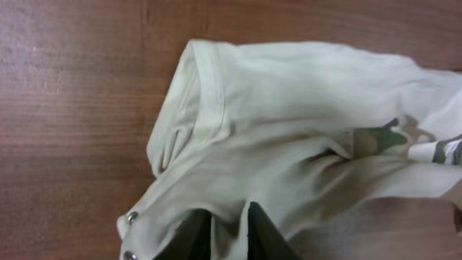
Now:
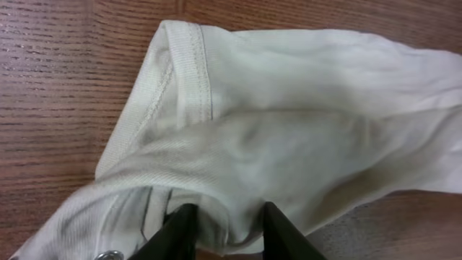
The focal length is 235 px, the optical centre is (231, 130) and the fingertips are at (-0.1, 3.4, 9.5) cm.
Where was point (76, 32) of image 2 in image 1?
[134, 46]
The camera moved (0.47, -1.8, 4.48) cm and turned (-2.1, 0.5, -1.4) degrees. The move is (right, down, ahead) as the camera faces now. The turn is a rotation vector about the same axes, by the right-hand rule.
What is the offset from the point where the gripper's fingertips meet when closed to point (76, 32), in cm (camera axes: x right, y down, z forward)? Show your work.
Match in image 1: (134, 46)
Lens distortion: small
Without the rotation = (134, 46) rotated by (2.1, -0.5, 1.4) degrees = (132, 33)
Parallax in x = 132 − 76 = 56 px
Pixels from centre = 132 − 231 = -99 px
Depth = (focal length × move right − pixels from centre × move ahead) ÷ parallax = (235 × 0.47 − (-99) × 4.48) ÷ 56 = (110.45 − (-443.52)) ÷ 56 = 553.97 ÷ 56 = 9.9 cm
Right of the camera = (x − centre x) × depth ÷ focal length = (76 − 231) × 9.9 ÷ 235 = -6.5 cm
Down from the camera = (y − centre y) × depth ÷ focal length = (32 − 130) × 9.9 ÷ 235 = -4.1 cm
Offset = (right, down, depth) − fingertips = (-6.5, -4.1, 9.9) − (-0.1, 3.4, 9.5) = (-6.4, -7.5, 0.4) cm
Is that point where the fingertips would close? no
